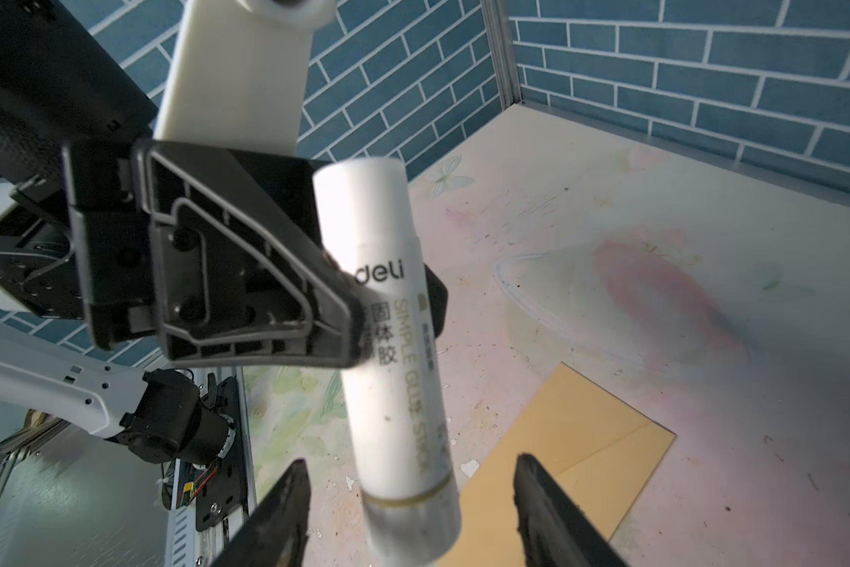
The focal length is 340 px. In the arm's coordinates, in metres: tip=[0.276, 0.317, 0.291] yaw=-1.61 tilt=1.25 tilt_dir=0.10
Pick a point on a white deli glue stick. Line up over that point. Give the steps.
White deli glue stick: pixel (390, 386)
Where the gripper would land: (403, 474)
Gap right in the image ≈ 0.009 m (measured in the arm's xy plane; from this camera angle, the point appears left of the landing spot)
Gap up in the image ≈ 0.009 m
Image right, in the arm's axes = (cos(yaw), sin(yaw)) = (cos(-1.61), sin(-1.61)) = (-0.039, -0.999)
Image up, in the arm's axes = (-sin(yaw), cos(yaw)) = (0.999, -0.039)
Move = gap right × image right + gap up × image up = 0.009 × (-0.039, -0.999) + 0.009 × (0.999, -0.039) = (0.009, -0.009) m
Target = tip + move = (0.276, 0.317) + (0.009, -0.009) = (0.285, 0.308) m
Distance to move = √(0.009² + (-0.009)²) = 0.013 m
Lined up already (within 0.02 m)? 0.013 < 0.02, so yes
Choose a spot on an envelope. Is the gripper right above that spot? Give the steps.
Envelope: pixel (594, 442)
Where the gripper would land: (403, 474)
Gap right in the image ≈ 0.080 m
Gap up in the image ≈ 0.085 m
Image right, in the arm's axes = (cos(yaw), sin(yaw)) = (cos(-1.61), sin(-1.61)) = (-0.039, -0.999)
Image up, in the arm's axes = (-sin(yaw), cos(yaw)) = (0.999, -0.039)
Move = gap right × image right + gap up × image up = 0.080 × (-0.039, -0.999) + 0.085 × (0.999, -0.039) = (0.082, -0.083) m
Target = tip + move = (0.276, 0.317) + (0.082, -0.083) = (0.358, 0.234) m
Distance to move = √(0.082² + (-0.083)²) = 0.117 m
Lined up (within 0.02 m)? 0.117 ≥ 0.02, so no
